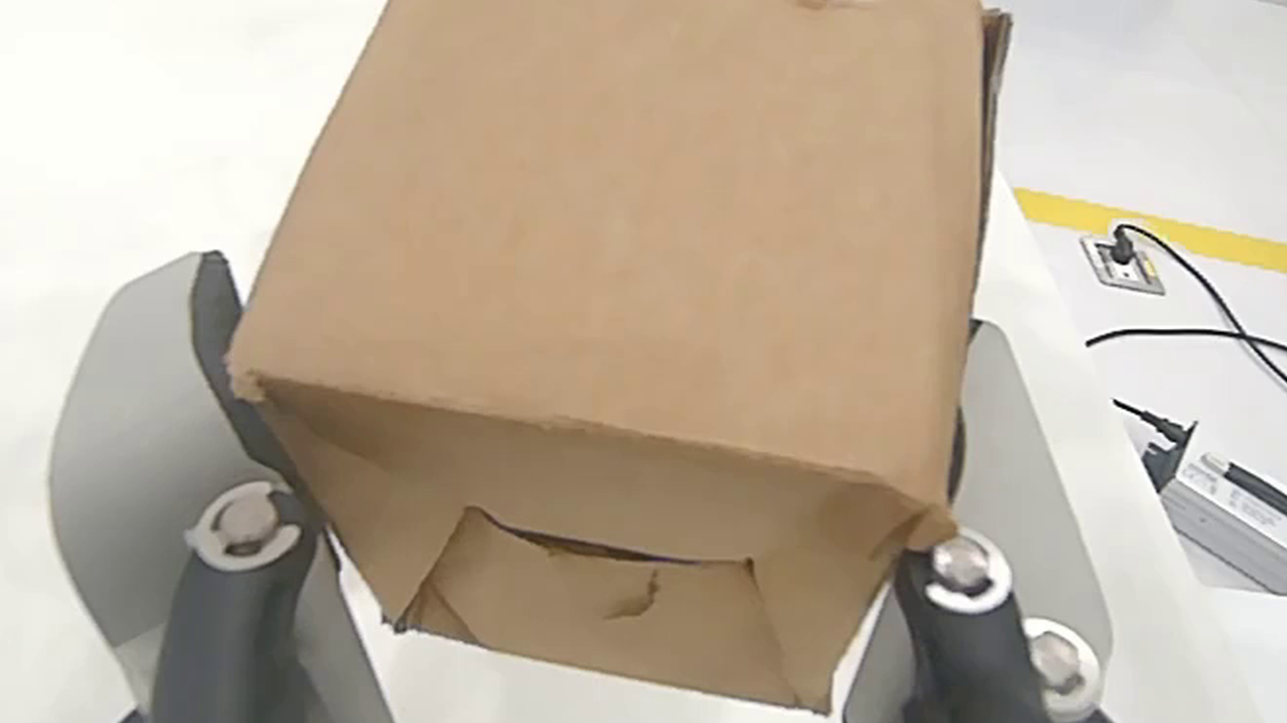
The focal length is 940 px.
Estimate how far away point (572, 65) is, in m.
0.108
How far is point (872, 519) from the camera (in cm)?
8.9
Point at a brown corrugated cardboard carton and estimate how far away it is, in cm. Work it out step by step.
Pixel: (605, 330)
Endpoints: (263, 260), (964, 344)
Size in the image = √((964 − 263)² + (344 − 260)²) = 706 px
True size ≈ 7.1 cm
Distance = focal length × true size ÷ size in the image = 940 × 7.1 ÷ 706 = 9.5 cm
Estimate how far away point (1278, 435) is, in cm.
135.3
